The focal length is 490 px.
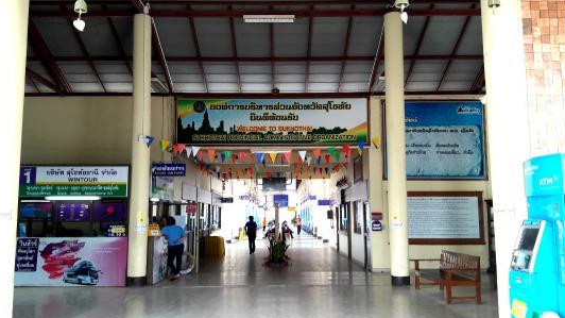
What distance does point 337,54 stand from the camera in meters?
12.0

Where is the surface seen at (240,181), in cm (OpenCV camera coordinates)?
(-248, 132, 2870)

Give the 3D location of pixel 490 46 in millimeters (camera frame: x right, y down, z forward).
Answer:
(2209, -1197, 5161)

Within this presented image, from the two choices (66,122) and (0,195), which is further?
(66,122)

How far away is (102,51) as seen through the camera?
11.8 meters

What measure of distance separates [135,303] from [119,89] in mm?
7205

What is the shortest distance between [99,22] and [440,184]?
876 centimetres

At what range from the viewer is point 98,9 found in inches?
409

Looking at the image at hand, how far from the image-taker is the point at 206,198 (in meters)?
17.5

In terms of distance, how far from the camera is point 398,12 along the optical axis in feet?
32.6

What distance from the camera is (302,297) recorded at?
26.6ft

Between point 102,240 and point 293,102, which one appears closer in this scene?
point 102,240

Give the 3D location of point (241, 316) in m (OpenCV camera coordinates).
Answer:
(-0.56, 2.16, 6.66)

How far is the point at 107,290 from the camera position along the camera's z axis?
29.3 ft

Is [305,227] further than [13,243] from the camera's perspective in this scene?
Yes

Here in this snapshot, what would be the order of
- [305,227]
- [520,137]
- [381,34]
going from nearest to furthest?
1. [520,137]
2. [381,34]
3. [305,227]

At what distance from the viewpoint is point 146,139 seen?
9.62m

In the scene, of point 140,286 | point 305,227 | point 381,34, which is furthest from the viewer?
point 305,227

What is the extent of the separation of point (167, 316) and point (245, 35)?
276 inches

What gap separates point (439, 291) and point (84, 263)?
6694mm

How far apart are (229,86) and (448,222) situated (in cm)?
668

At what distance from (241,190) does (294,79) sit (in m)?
17.4

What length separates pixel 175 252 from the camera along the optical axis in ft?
34.1
